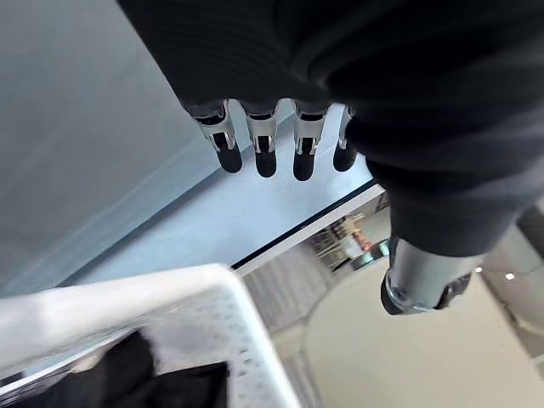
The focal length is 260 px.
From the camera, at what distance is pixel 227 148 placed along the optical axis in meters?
0.155

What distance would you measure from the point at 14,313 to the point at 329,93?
3.75 inches

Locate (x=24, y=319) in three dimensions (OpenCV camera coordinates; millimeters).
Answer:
(-65, 27, 65)

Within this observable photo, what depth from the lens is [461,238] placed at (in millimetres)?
67

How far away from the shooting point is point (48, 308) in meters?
0.070

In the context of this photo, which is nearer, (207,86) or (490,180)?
(490,180)

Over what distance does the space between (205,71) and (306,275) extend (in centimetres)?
25.7

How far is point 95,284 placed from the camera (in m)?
0.087

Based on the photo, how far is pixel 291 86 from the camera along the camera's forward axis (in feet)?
0.244

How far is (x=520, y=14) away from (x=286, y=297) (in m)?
0.297

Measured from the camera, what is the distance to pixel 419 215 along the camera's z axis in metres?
0.066

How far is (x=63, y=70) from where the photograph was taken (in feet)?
0.574

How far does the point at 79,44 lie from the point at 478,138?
8.90 inches

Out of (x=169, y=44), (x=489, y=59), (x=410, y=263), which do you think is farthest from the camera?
(x=410, y=263)

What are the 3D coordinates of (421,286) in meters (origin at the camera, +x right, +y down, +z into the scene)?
(0.047, 0.025, 0.086)

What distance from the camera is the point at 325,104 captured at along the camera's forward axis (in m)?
0.108

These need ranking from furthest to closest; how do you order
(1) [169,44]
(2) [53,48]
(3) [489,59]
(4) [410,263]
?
1. (2) [53,48]
2. (4) [410,263]
3. (1) [169,44]
4. (3) [489,59]

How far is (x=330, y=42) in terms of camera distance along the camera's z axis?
0.054 meters

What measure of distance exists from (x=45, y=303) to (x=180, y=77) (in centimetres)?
7.4

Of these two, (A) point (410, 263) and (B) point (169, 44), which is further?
(A) point (410, 263)

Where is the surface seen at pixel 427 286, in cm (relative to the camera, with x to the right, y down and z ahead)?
(4.8, 2.4, 8.5)

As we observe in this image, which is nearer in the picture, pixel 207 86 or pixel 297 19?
pixel 297 19
